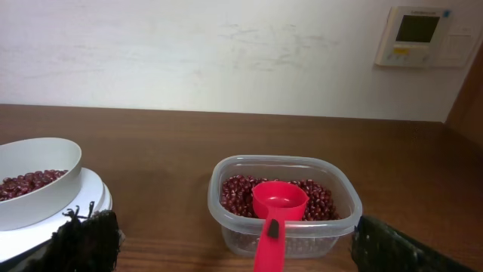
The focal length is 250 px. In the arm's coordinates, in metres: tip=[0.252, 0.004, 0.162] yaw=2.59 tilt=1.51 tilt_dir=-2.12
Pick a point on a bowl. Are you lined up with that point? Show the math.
Bowl: at (39, 154)
Going straight down, the gripper lands: below the picture
Error right in the picture ~ -0.245 m
Error up in the picture ~ 0.182 m
Picture right, in the arm's axes = (cos(yaw), sin(yaw)) = (cos(2.59), sin(2.59)) = (-0.852, 0.524)
Picture up, in the arm's axes = (-sin(yaw), cos(yaw)) = (-0.524, -0.852)
Move = error right * picture right + error up * picture up = -0.245 * (-0.852, 0.524) + 0.182 * (-0.524, -0.852) = (0.113, -0.283) m
New position = tip + move = (0.252, 0.004) + (0.113, -0.283) = (0.365, -0.279) m
Length of the move = sqrt(0.113**2 + (-0.283)**2) = 0.305 m
Lined up (within 0.02 m)? 0.305 >= 0.02, so no
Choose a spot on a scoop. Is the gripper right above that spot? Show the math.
Scoop: at (281, 199)
Going straight down, the gripper lands: below the picture
Error right in the picture ~ 0.050 m
Error up in the picture ~ 0.147 m
Picture right, in the arm's axes = (cos(yaw), sin(yaw)) = (cos(2.59), sin(2.59)) = (-0.852, 0.524)
Picture up, in the arm's axes = (-sin(yaw), cos(yaw)) = (-0.524, -0.852)
Move = error right * picture right + error up * picture up = 0.050 * (-0.852, 0.524) + 0.147 * (-0.524, -0.852) = (-0.120, -0.099) m
New position = tip + move = (0.252, 0.004) + (-0.120, -0.099) = (0.132, -0.095) m
Length of the move = sqrt((-0.120)**2 + (-0.099)**2) = 0.156 m
Lined up (within 0.02 m)? 0.156 >= 0.02, so no
